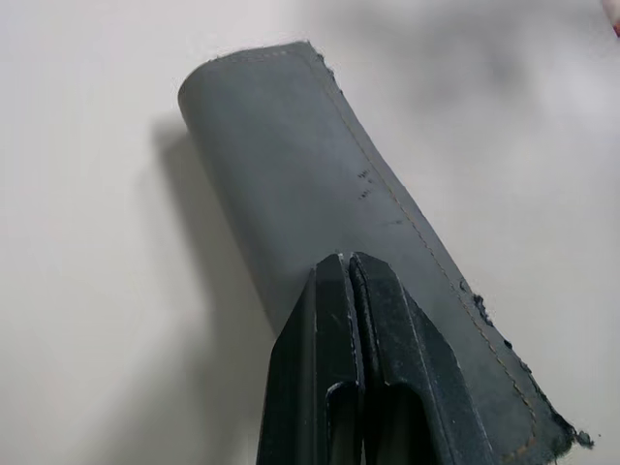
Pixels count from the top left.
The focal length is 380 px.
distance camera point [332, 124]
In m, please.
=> Point [332, 124] appears at a camera distance of 0.126 m.
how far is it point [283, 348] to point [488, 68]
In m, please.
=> The actual distance between point [283, 348] and point [488, 68] is close to 0.207 m.
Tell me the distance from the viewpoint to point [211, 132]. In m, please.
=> The z-distance from the camera to point [211, 132] is 0.123 m.
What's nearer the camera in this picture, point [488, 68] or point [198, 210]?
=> Weighing point [488, 68] against point [198, 210] for camera distance, the nearer is point [198, 210].
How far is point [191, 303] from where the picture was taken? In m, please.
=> The z-distance from the camera to point [191, 303] is 0.130 m.
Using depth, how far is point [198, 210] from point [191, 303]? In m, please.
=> A string stretched from point [198, 210] to point [191, 303] would measure 0.036 m.
